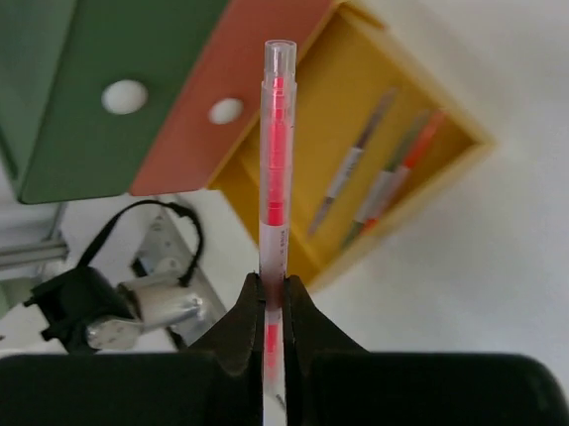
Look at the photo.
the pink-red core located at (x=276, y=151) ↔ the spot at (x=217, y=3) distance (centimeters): 12.8
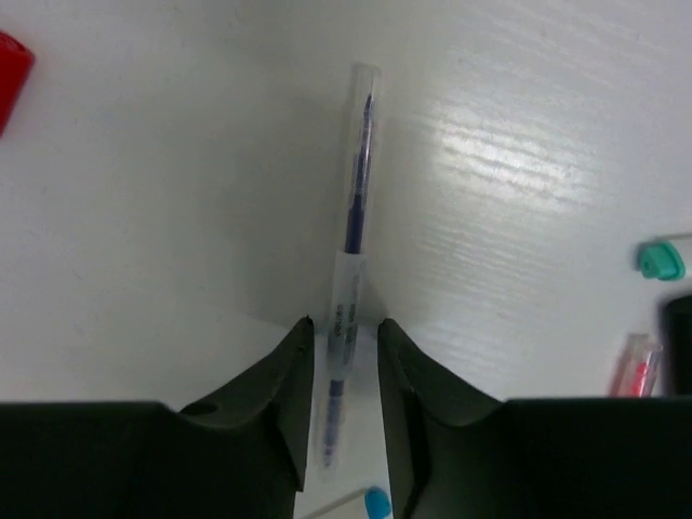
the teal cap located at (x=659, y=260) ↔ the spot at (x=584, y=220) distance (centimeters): 2.6
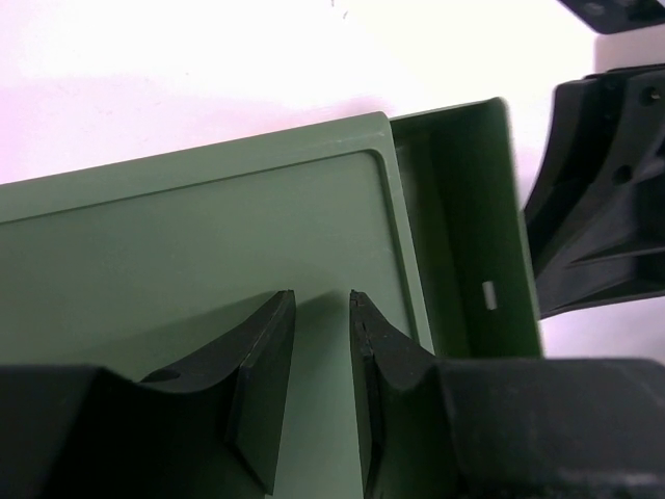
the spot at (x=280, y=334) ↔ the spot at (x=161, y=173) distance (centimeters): 6.5
